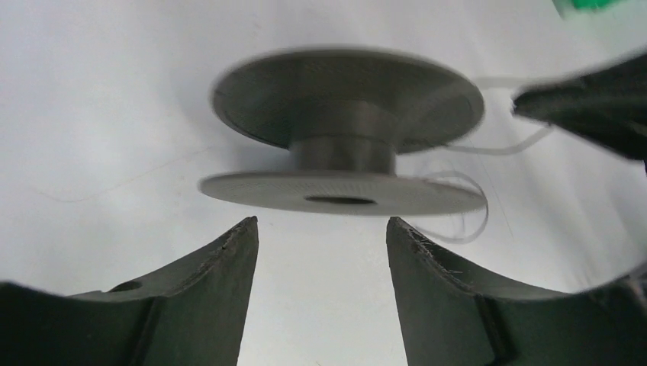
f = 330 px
Please tell me the depth of the surface at (570, 109) as seen from the camera.
A. 18.1 cm B. 27.9 cm C. 11.7 cm D. 43.1 cm
Answer: A. 18.1 cm
How far off is the surface at (347, 336) from whoever took this picture?
A. 18.0 cm B. 32.8 cm
Answer: B. 32.8 cm
The surface at (468, 17) — depth?
A. 85.9 cm B. 41.8 cm
Answer: B. 41.8 cm
